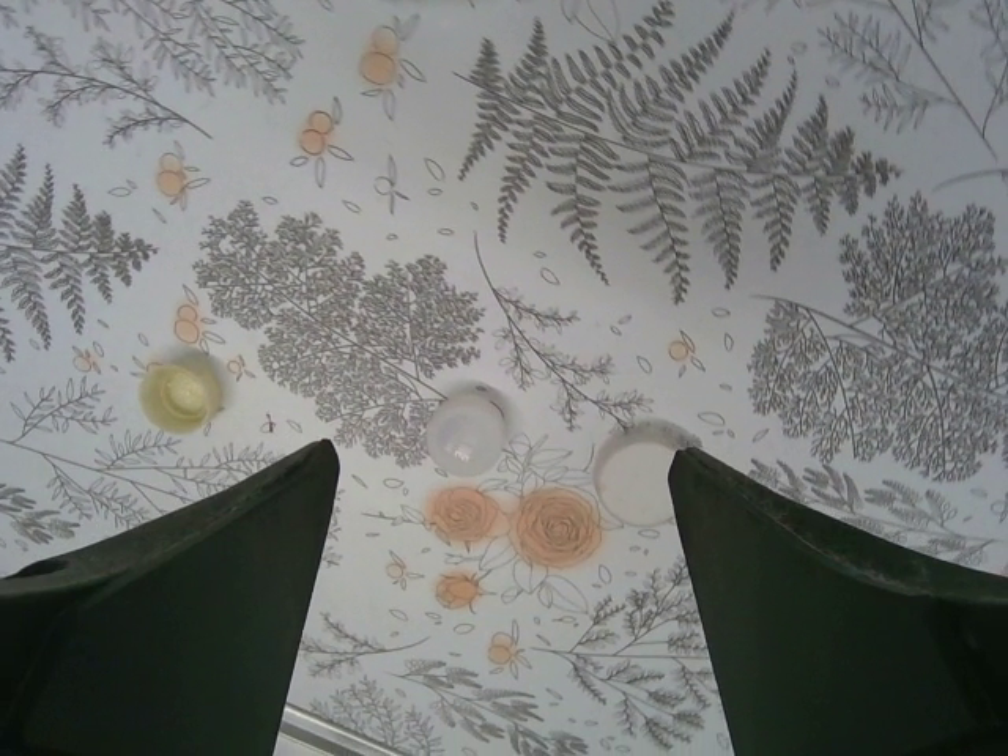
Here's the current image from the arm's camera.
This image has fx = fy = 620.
Working leftmost-first in the camera view, which should be grasped before the other, the whitish cap at <468, 430> or the white cap at <643, 473>?
a: the white cap
b: the whitish cap
b
If someone pokes the right side of the white cap at <643, 473> from the camera's perspective, does it slide closer or farther with respect to the whitish cap at <468, 430>?
a: closer
b: farther
a
